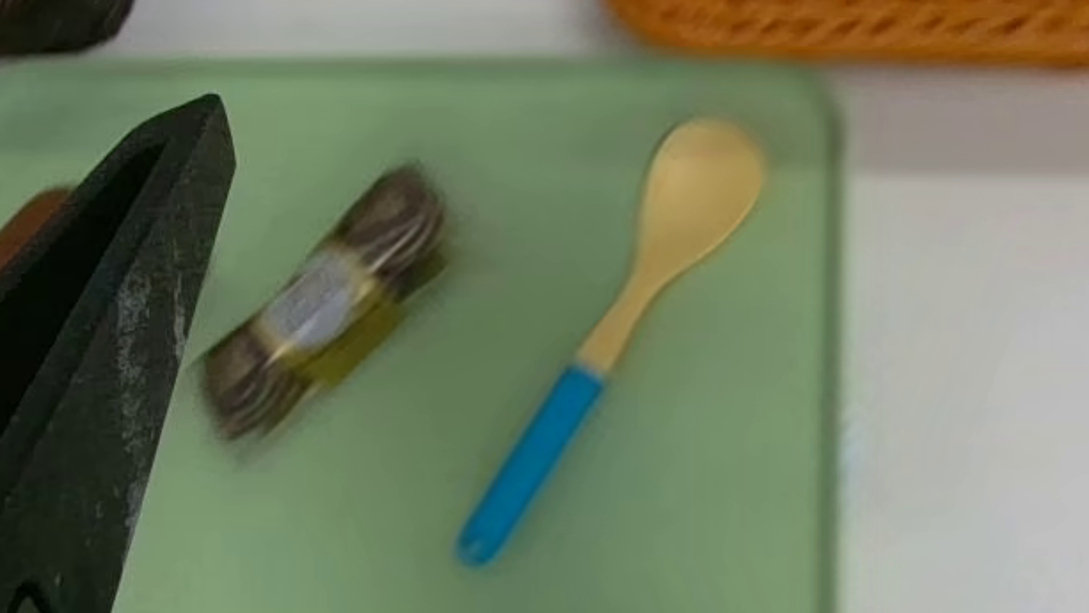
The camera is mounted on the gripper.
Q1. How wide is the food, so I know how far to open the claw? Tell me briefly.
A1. 4.1 centimeters, roughly.

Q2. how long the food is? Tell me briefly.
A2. I make the food about 11.4 centimeters.

